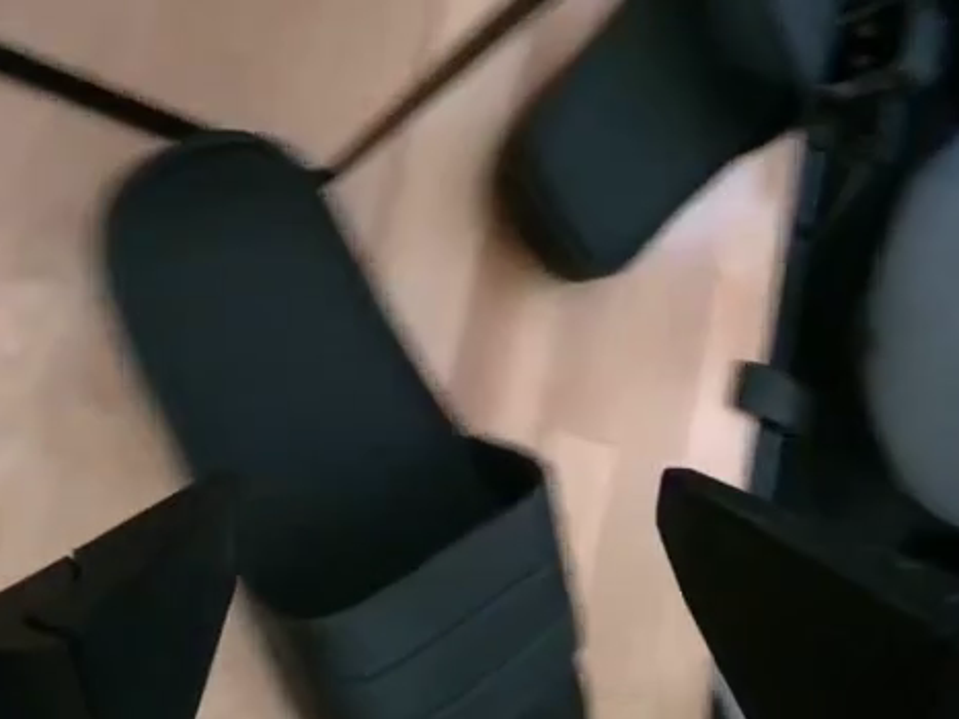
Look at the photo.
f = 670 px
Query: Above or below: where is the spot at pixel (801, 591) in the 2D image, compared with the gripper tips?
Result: Below
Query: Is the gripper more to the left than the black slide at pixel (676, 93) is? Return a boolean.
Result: True
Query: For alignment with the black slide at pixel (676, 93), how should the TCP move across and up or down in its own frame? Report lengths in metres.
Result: right 0.116, then up 0.074
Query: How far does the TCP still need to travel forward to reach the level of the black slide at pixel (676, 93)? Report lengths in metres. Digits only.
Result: 0.225
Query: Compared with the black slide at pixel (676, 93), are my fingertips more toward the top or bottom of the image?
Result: Bottom
